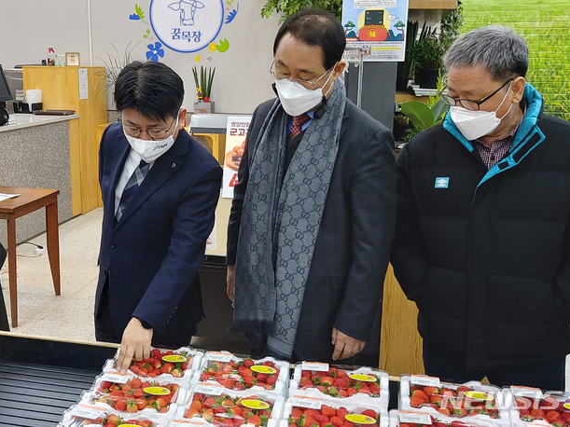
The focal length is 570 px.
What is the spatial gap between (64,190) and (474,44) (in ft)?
16.8

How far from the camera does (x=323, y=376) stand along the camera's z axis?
1.38m

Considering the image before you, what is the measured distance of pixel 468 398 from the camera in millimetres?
1309

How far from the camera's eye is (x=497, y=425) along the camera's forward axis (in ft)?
4.05

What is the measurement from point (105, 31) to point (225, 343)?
4.79 metres

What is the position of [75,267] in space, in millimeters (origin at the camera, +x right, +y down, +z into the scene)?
(-1694, 433, 4600)

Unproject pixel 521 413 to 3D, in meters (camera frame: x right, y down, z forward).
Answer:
(0.52, 0.44, 1.27)

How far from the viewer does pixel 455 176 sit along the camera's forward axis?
5.09 feet

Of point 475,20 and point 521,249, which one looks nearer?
point 521,249

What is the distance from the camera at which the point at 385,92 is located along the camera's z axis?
3.13 metres

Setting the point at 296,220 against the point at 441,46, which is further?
the point at 441,46

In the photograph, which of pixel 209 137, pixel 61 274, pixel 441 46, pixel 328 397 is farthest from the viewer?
pixel 61 274

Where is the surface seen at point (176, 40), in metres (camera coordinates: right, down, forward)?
(-1.23, -1.97, 6.50)

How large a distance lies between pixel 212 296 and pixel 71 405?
1.75 meters

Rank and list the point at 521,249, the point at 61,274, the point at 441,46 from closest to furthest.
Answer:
the point at 521,249 → the point at 441,46 → the point at 61,274

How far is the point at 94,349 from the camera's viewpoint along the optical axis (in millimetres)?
1558

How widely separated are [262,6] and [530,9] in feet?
9.13

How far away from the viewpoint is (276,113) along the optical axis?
1644mm

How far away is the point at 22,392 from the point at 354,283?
88 centimetres

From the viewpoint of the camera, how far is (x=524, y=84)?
4.96 feet

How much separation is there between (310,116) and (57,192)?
2.82 meters

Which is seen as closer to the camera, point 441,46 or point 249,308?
point 249,308

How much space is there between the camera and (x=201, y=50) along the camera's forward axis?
649 cm
